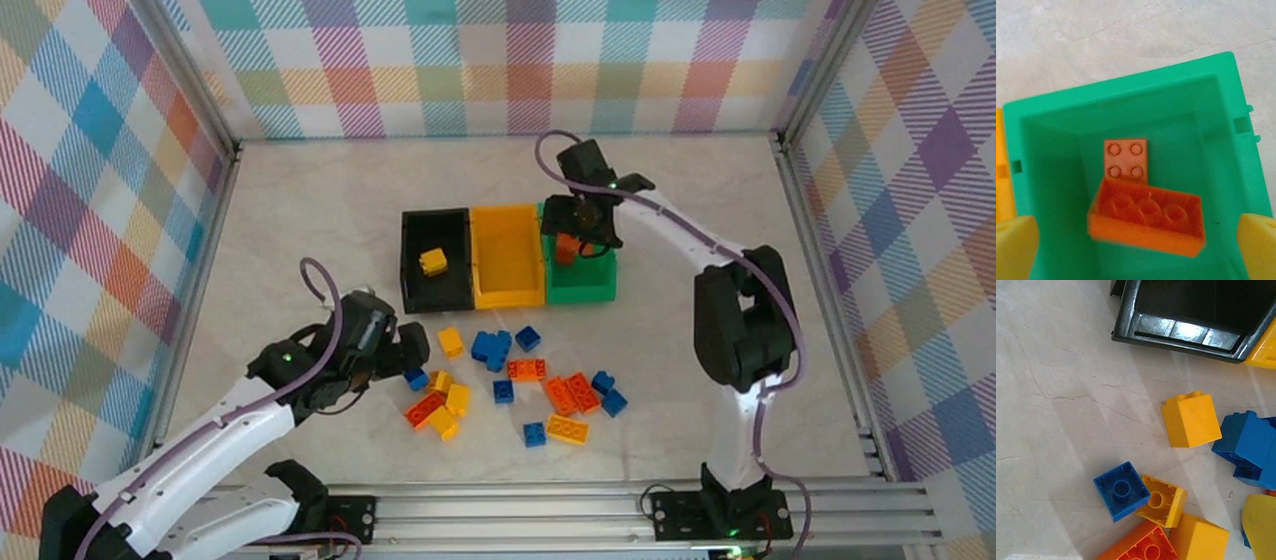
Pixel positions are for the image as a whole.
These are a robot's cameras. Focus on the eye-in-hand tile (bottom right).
[request] Does the end effector need a leftward or rightward shift to align with the black bin at pixel x=1182, y=331? Tell me briefly.
[reply] right
[request] I need to line up with the blue lego at pixel x=1121, y=490. How far sideways? Answer in centimeters. Tell me briefly.
[reply] Close to 0.4 cm to the right.
[request] How far ahead of your fingertips is the blue lego at pixel x=1121, y=490, counting only the way the gripper faces? Answer in centimeters. Tell me briefly.
[reply] 7.9 cm more.
[request] Estimate how much forward motion is left before the fingertips draw even with the black bin at pixel x=1182, y=331. Answer in centimeters. Tell me briefly.
[reply] 13.9 cm ahead.
[request] Measure the gap from the fingertips to the yellow lego at pixel x=1192, y=418. Answer in centimeters. Answer in a sentence.
[reply] The yellow lego at pixel x=1192, y=418 is 12.6 cm away.
